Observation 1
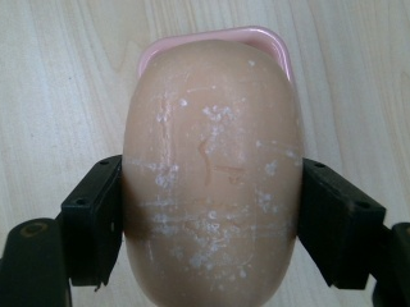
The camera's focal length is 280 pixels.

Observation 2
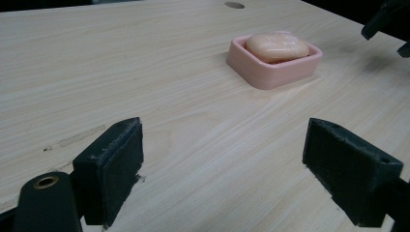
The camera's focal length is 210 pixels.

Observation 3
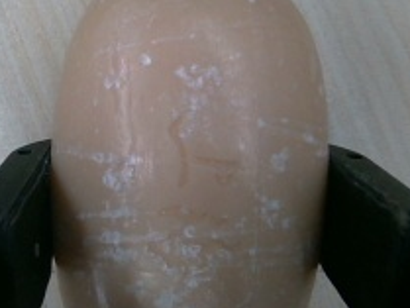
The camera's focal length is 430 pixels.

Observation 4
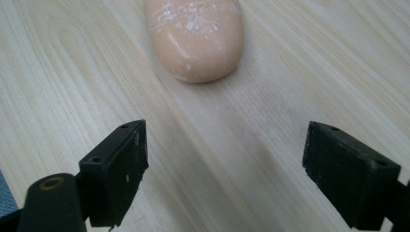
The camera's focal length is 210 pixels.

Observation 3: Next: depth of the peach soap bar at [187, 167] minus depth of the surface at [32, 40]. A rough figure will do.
Looks like -4 cm.

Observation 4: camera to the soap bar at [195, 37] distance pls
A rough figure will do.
Maybe 12 cm.

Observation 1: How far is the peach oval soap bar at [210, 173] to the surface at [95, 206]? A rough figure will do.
Looks like 3 cm.

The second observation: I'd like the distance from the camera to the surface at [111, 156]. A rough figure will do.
7 cm from the camera.

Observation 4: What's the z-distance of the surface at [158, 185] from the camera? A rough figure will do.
It's about 12 cm away.

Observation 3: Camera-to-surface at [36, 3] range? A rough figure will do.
I'd say 10 cm.

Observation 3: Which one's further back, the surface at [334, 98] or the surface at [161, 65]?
That would be the surface at [334, 98].

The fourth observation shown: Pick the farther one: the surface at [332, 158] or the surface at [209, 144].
Probably the surface at [209, 144].

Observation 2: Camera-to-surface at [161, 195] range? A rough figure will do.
16 cm, roughly.

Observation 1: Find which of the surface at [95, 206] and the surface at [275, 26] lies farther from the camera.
The farther one is the surface at [275, 26].

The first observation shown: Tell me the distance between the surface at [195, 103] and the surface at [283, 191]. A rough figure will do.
It's about 3 cm.

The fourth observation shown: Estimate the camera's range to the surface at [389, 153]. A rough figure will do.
Somewhere near 13 cm.

